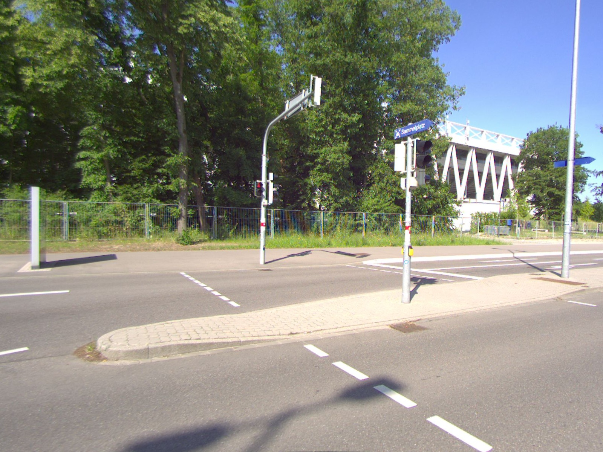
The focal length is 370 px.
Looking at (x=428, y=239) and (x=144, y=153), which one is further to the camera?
(x=428, y=239)

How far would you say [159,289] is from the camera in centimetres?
847

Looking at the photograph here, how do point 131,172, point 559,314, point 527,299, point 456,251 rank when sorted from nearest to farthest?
point 559,314 < point 527,299 < point 456,251 < point 131,172

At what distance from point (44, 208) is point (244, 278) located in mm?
14613

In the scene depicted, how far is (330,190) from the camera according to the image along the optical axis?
86.3ft

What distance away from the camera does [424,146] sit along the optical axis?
707 centimetres

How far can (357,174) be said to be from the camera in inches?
1250

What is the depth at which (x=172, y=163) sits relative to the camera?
1856 cm

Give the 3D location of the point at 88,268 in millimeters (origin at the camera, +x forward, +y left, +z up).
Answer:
(12011, 6586, -1261)

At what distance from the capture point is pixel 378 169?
30.8 meters

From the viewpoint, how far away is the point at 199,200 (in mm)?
23250

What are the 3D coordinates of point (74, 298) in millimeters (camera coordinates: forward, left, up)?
(7497, 4364, -1346)

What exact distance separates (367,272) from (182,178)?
11203mm

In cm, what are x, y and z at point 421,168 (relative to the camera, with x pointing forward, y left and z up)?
(735, -242, 111)

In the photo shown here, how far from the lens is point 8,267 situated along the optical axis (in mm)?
11671

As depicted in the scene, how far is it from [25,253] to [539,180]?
7026 cm

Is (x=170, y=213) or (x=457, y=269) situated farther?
(x=170, y=213)

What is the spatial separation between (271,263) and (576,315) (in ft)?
33.5

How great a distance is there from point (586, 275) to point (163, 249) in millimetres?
15718

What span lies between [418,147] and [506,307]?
11.1 feet

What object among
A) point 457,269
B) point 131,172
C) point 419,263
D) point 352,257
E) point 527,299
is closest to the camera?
point 527,299

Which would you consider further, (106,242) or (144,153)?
(144,153)

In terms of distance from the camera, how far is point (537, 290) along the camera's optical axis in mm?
8365
